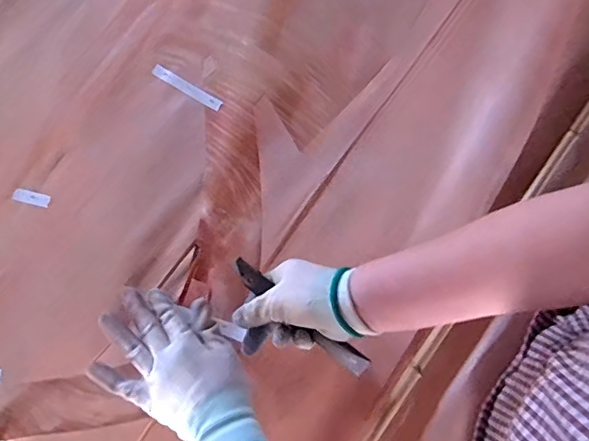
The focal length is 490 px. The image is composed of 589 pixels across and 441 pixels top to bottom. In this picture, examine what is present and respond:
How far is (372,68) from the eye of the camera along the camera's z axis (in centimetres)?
56.9

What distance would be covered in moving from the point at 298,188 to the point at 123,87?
0.234 m

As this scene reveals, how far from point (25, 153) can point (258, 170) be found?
26.1cm

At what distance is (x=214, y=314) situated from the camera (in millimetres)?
501

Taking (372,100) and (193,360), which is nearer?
(193,360)

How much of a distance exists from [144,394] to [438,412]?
286mm

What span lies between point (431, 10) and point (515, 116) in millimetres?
164

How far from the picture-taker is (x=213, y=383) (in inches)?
17.26

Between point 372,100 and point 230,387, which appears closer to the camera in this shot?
point 230,387

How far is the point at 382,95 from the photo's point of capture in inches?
22.37

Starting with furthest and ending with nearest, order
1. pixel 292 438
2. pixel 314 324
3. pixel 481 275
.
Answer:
pixel 292 438 → pixel 314 324 → pixel 481 275

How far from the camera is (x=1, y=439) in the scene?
1.530ft

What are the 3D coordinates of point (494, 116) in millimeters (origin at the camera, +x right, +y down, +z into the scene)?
(221, -115, 545)

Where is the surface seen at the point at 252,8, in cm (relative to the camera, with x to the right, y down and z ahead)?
(-5.1, -25.6, 57.7)

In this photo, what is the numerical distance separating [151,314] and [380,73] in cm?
36.9

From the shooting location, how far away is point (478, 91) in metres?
0.555

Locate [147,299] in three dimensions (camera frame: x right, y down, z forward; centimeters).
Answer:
(-14.9, 8.0, 49.2)

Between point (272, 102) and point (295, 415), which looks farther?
point (272, 102)

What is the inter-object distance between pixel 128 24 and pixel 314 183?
0.964 ft

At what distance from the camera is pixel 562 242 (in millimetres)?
335

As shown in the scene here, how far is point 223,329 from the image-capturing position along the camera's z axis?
493mm

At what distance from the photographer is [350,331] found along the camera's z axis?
0.415m

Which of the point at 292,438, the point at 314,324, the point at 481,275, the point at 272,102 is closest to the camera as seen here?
the point at 481,275
